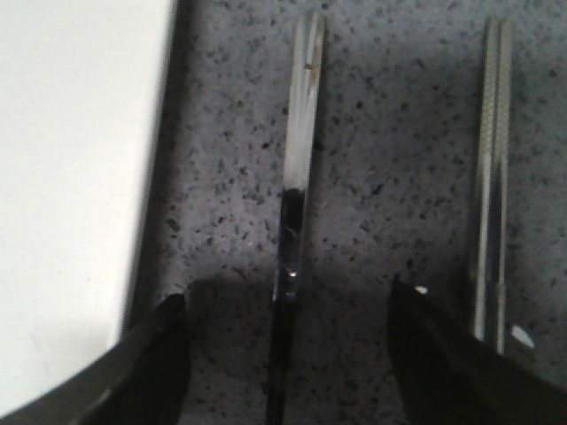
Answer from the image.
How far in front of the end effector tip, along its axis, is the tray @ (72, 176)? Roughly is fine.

3 centimeters.

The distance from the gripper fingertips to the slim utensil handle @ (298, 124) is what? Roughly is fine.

Something like 6 centimeters.

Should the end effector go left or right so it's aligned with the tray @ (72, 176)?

For the tray @ (72, 176), it's left.

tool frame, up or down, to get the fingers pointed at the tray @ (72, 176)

It's up in the gripper's frame.

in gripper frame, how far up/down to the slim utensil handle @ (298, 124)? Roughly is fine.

Move the gripper 5 centimeters up.

